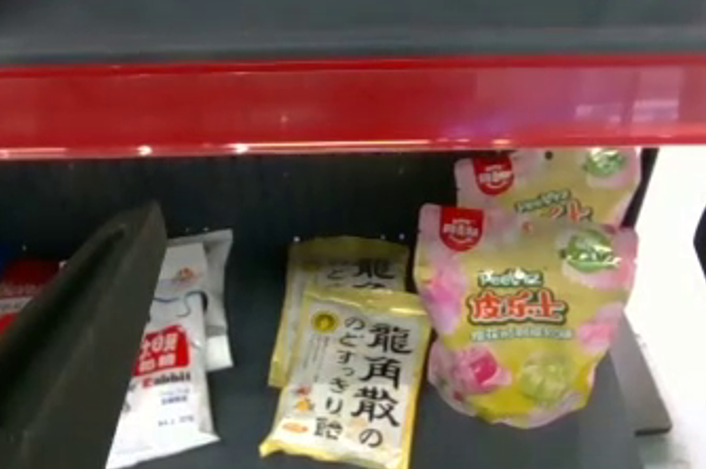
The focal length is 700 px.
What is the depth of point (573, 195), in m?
0.617
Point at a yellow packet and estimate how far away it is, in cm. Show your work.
Pixel: (349, 394)
Endpoints: (293, 367), (418, 388)
Apparent span = sqrt((418 - 293)^2 + (388 - 367)^2) = 127 px
True span: about 11.9 cm
Distance from the camera = focal length * true span / apparent span = 700 * 11.9 / 127 = 65.6 cm
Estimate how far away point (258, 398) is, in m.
0.663
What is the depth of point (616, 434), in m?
0.645
